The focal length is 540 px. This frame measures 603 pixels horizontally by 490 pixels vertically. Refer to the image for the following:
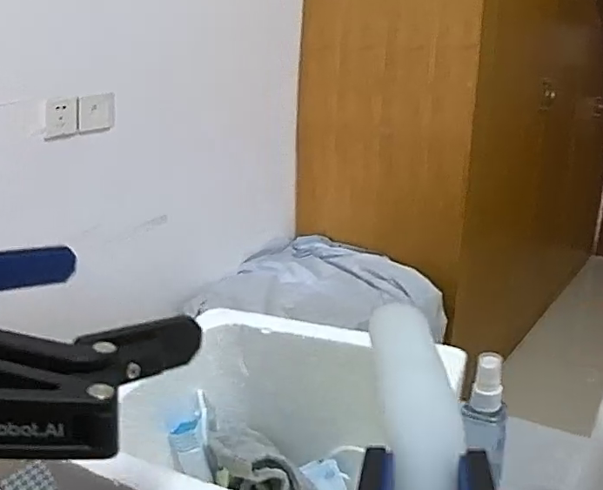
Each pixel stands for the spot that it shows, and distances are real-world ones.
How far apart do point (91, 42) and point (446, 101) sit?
2.961ft

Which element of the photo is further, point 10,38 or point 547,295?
point 547,295

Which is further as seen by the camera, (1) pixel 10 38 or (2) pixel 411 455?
(1) pixel 10 38

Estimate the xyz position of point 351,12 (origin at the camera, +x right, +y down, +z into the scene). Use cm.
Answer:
(11.4, -69.0, 147.4)

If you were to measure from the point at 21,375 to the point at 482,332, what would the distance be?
1754 mm

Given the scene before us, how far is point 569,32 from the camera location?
6.270 feet

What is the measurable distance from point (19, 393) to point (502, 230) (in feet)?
5.617

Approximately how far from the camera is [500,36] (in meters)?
1.345

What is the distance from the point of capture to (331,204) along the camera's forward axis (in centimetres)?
167.7

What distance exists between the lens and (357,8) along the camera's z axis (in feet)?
4.789

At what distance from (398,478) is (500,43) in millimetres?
1495

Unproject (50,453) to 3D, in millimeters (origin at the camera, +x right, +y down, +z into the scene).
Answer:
(-72, 52, 127)

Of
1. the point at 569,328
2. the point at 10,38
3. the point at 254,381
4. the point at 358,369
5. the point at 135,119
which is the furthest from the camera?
the point at 569,328

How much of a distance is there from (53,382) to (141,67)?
121.9 centimetres

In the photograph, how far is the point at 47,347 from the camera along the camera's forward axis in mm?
152

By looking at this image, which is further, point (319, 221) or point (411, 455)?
point (319, 221)

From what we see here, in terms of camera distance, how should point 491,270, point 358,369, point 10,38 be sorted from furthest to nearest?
point 491,270 > point 10,38 > point 358,369

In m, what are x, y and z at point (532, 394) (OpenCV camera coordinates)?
(0.849, 0.551, 1.792)

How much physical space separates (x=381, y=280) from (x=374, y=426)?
114.0cm

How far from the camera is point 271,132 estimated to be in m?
1.604

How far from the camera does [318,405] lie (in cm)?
33.7

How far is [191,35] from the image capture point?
51.15 inches

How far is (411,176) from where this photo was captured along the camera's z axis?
1469mm
